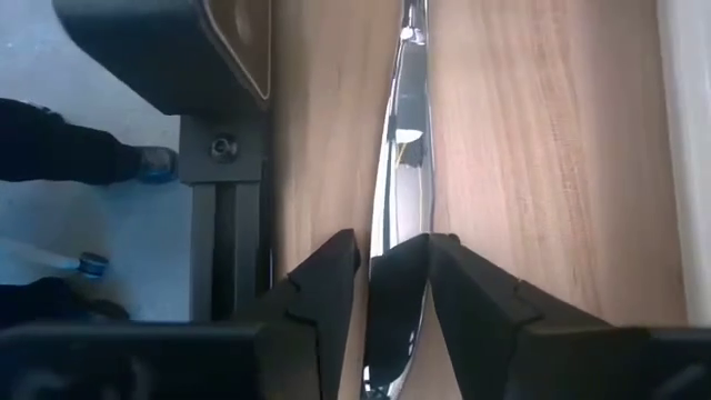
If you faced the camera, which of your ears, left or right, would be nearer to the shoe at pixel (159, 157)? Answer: Right
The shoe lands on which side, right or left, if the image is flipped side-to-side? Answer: Right
